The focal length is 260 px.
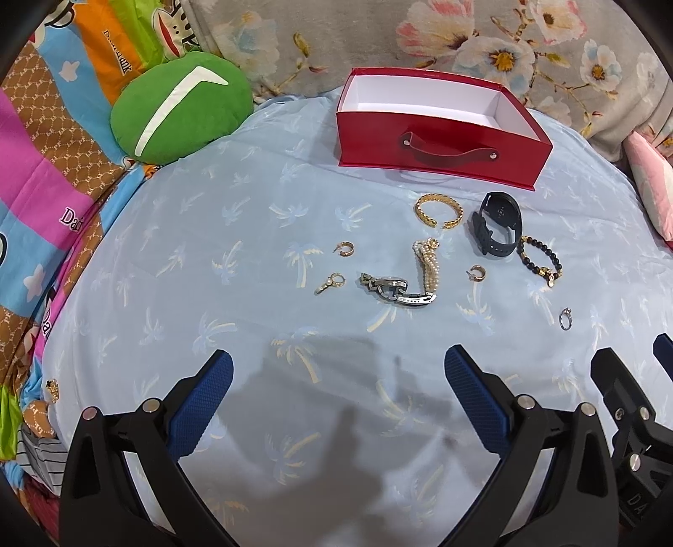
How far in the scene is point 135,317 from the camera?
239mm

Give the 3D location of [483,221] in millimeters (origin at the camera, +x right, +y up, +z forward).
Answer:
(162, 57, 247)

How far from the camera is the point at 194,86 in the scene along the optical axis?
412mm

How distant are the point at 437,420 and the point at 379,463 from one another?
2.18 inches

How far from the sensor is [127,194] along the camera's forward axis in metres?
0.392

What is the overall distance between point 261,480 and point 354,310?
0.553 ft

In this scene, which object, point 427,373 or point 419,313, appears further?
point 419,313

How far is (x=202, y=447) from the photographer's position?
16.2 cm

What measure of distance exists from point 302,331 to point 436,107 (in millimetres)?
530

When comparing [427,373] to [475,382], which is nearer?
[475,382]

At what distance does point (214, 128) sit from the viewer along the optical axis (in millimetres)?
486

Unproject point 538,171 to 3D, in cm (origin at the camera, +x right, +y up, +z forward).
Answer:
(31.1, 15.8, 28.6)

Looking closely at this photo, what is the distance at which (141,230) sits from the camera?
0.332 meters

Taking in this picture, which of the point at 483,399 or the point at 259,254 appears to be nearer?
the point at 483,399

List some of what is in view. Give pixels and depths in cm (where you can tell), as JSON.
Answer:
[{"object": "green cushion", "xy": [181, 114], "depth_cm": 41.6}, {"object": "pale blue palm-print cloth", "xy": [210, 236], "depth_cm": 30.2}, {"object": "empty red box", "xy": [438, 126], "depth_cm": 28.1}, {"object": "bright cartoon-print blanket", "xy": [38, 189]}, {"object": "black bead bracelet", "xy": [543, 261]}, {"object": "pearl bracelet", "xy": [427, 265]}]

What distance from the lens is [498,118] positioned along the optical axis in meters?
0.407

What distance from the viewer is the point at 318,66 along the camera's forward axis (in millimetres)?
472

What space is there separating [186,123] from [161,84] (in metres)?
0.136
